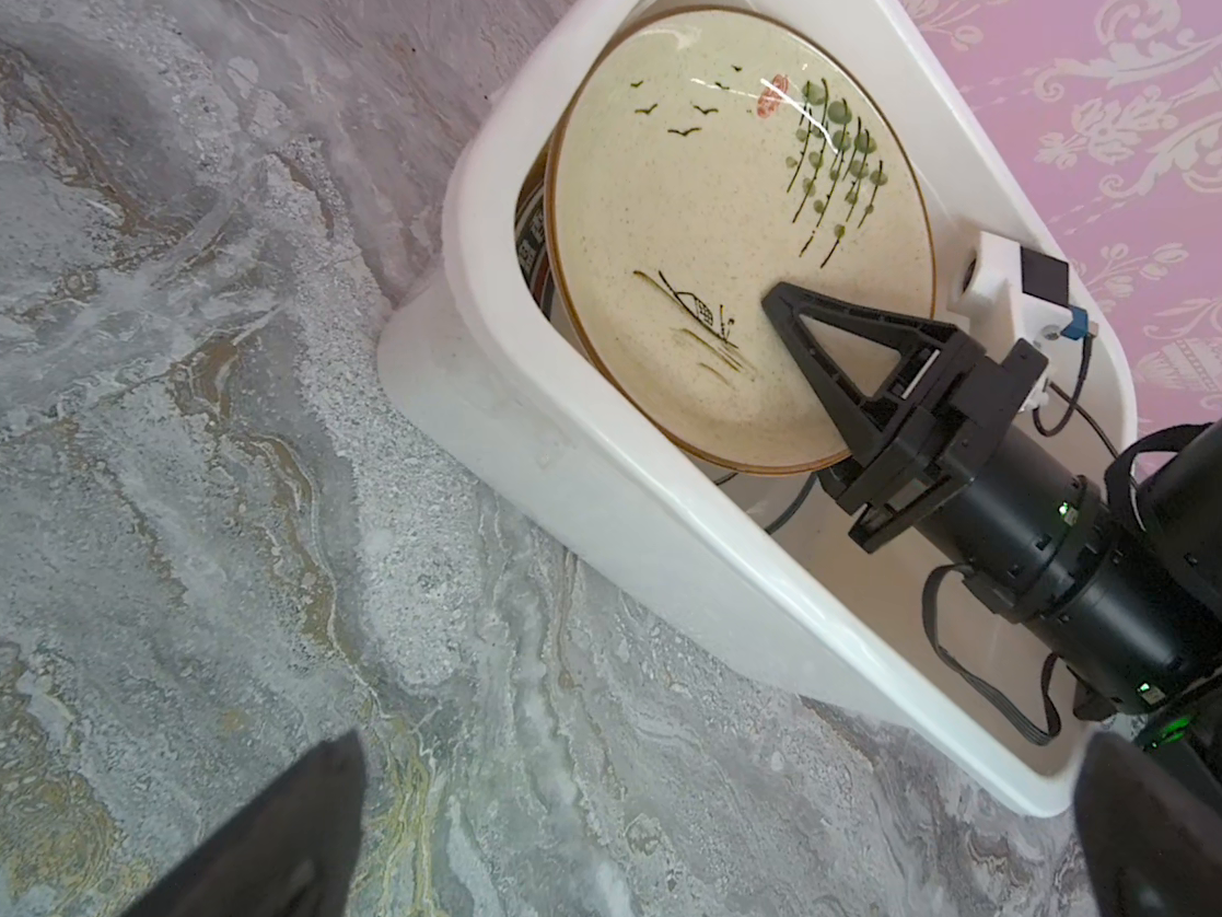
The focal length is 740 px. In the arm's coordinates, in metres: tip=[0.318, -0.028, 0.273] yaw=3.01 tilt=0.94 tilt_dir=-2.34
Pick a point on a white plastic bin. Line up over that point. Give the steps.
White plastic bin: at (804, 610)
Spot straight below the gripper: (284, 627)
Offset right in the image ≈ 0.103 m
Offset up in the image ≈ 0.011 m
Image right, in the arm's axes = (cos(yaw), sin(yaw)) = (cos(3.01), sin(3.01)) = (-0.991, 0.131)
Image up, in the arm's axes = (-sin(yaw), cos(yaw)) = (-0.131, -0.991)
Move = offset right × image right + offset up × image up = 0.103 × (-0.991, 0.131) + 0.011 × (-0.131, -0.991) = (-0.104, 0.003) m
Target = tip + move = (0.318, -0.028) + (-0.104, 0.003) = (0.214, -0.025) m
Distance to move = √((-0.104)² + 0.003²) = 0.104 m
Lined up before the move (within 0.02 m)? 0.104 ≥ 0.02, so no
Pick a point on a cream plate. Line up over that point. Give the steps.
Cream plate: at (731, 167)
Spot straight below the gripper: (284, 627)
Offset right in the image ≈ 0.127 m
Offset up in the image ≈ 0.177 m
Image right, in the arm's axes = (cos(yaw), sin(yaw)) = (cos(3.01), sin(3.01)) = (-0.991, 0.131)
Image up, in the arm's axes = (-sin(yaw), cos(yaw)) = (-0.131, -0.991)
Move = offset right × image right + offset up × image up = 0.127 × (-0.991, 0.131) + 0.177 × (-0.131, -0.991) = (-0.149, -0.159) m
Target = tip + move = (0.318, -0.028) + (-0.149, -0.159) = (0.169, -0.187) m
Distance to move = √((-0.149)² + (-0.159)²) = 0.218 m
Lined up before the move (within 0.02 m)? 0.218 ≥ 0.02, so no
